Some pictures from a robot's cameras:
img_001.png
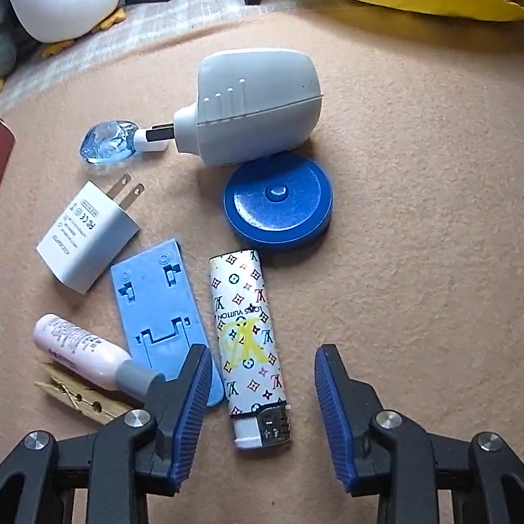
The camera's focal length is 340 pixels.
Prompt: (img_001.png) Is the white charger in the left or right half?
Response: left

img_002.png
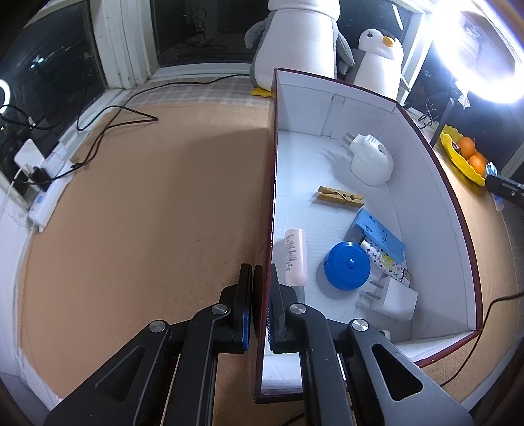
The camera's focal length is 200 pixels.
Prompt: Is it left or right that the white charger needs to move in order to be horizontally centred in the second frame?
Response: left

